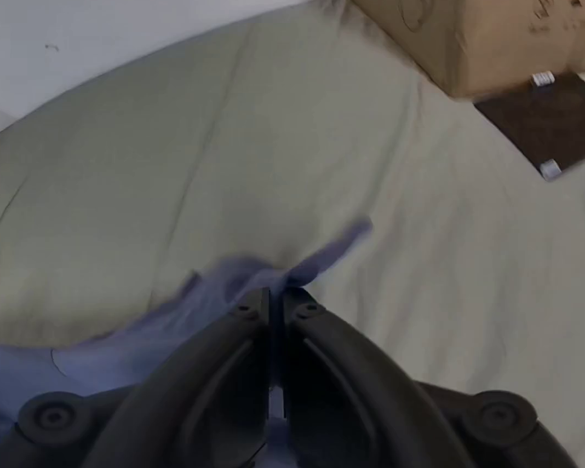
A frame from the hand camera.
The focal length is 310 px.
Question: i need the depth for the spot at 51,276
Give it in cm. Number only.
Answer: 37

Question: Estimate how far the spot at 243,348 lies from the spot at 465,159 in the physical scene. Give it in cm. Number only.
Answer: 36

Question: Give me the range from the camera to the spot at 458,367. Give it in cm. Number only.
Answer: 23

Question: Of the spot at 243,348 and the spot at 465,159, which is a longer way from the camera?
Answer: spot at 465,159

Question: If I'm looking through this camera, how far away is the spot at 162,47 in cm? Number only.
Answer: 77

